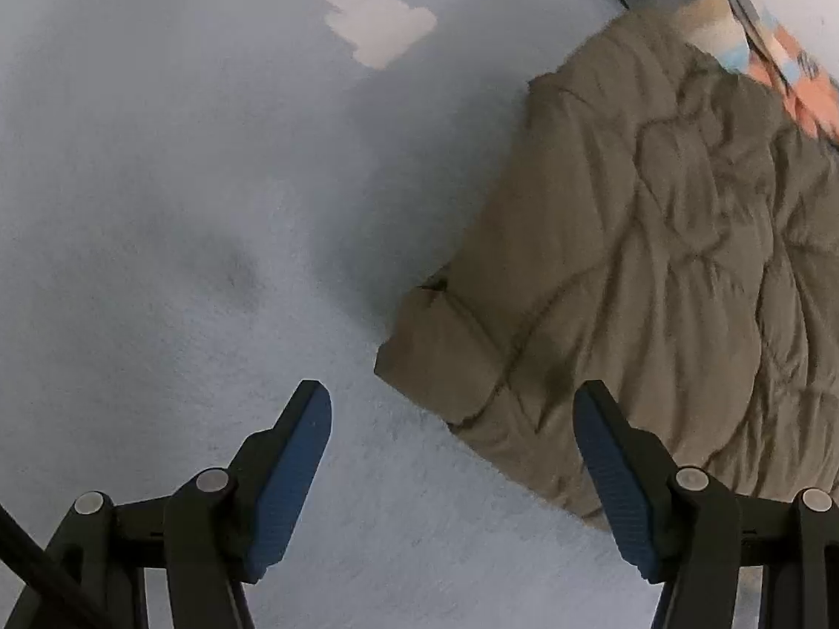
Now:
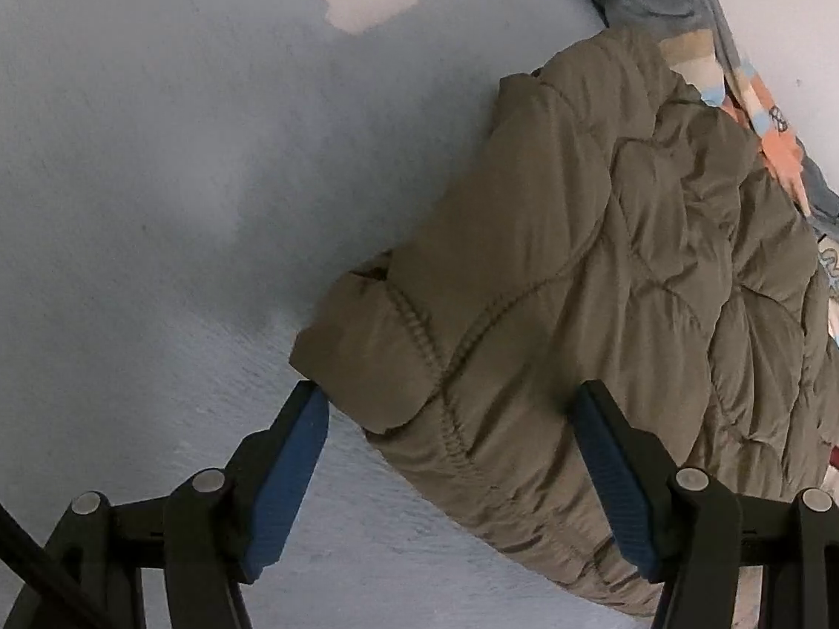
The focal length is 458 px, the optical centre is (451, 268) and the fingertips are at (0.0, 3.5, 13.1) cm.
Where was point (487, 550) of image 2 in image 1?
[574, 522]
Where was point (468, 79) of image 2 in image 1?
[497, 88]
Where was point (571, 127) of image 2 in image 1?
[590, 124]
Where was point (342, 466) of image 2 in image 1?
[433, 457]
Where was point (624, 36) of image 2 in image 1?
[634, 21]
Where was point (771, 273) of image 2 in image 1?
[813, 225]
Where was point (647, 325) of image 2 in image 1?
[688, 296]
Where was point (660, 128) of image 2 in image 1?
[683, 103]
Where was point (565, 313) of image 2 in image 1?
[607, 296]
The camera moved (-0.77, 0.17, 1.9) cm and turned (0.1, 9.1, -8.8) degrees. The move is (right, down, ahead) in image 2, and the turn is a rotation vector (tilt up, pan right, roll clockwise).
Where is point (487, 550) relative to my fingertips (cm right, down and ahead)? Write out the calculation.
Match in image 1: (574, 522)
Lens distortion: too large to triangulate
Depth ≈ 17.3 cm
Right of the camera ≈ 1.6 cm
Down from the camera ≈ 12.3 cm
From the fingertips = (right, down, depth) − fingertips = (1.6, 12.3, 17.3) − (0.0, 3.5, 13.1) = (1.6, 8.8, 4.2) cm
Would the fingertips close on that exact spot? no
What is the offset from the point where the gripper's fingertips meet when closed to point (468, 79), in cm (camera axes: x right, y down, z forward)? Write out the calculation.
Match in image 1: (497, 88)
Lens distortion: too large to triangulate
Depth ≈ 26.5 cm
Right of the camera ≈ 1.0 cm
Down from the camera ≈ -11.6 cm
From the fingertips = (right, down, depth) − fingertips = (1.0, -11.6, 26.5) − (0.0, 3.5, 13.1) = (1.0, -15.1, 13.4) cm
Would the fingertips close on that exact spot? no
